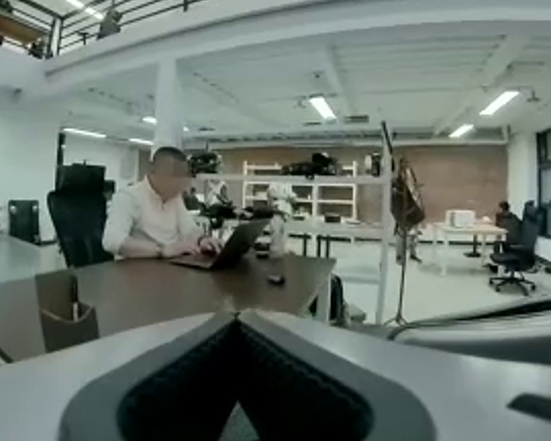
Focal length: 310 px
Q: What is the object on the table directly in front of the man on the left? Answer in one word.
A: Laptop
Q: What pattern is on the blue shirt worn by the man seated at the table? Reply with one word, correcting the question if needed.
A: White
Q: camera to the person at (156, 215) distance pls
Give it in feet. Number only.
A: 4.8
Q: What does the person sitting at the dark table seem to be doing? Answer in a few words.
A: Working on a computer
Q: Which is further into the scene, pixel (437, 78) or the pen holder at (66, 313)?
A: pixel (437, 78)
